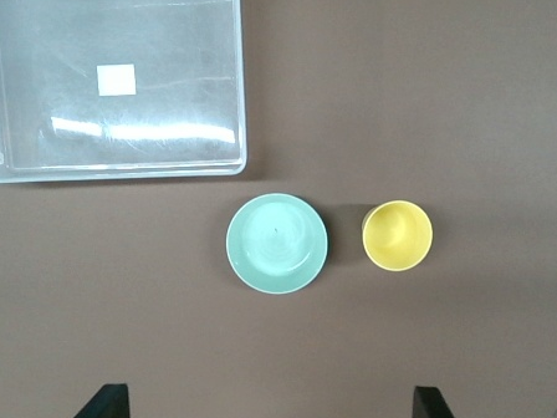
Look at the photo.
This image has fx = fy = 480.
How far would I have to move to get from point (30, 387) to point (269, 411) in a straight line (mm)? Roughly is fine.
317
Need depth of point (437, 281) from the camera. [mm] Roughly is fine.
605
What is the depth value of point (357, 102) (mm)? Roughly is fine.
591
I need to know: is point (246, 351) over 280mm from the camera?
Yes.
